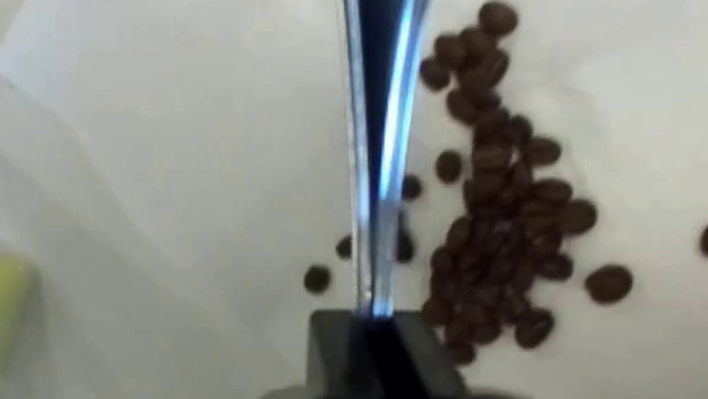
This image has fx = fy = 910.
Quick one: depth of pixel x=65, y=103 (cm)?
Around 32.5 cm.
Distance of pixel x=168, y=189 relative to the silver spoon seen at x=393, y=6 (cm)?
Around 17.9 cm.
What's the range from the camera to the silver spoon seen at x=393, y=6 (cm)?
Around 15.0 cm.
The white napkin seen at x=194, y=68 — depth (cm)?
Around 29.9 cm.
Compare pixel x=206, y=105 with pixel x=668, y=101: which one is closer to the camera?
Pixel x=668, y=101.
